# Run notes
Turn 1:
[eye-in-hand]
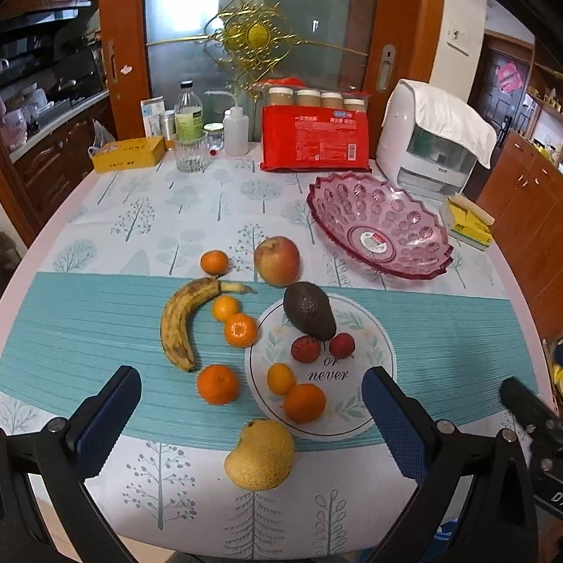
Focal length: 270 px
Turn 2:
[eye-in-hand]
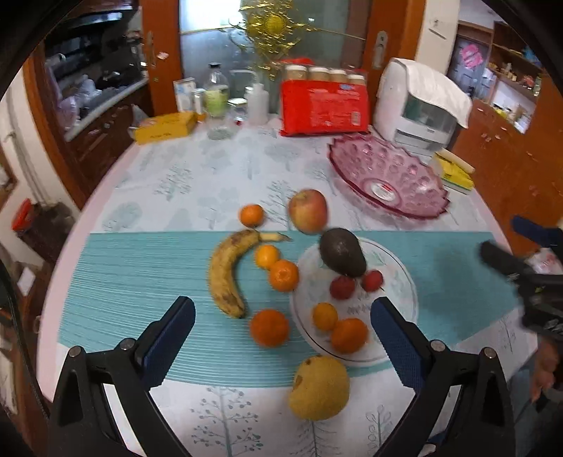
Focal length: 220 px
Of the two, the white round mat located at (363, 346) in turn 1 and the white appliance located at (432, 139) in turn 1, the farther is the white appliance.
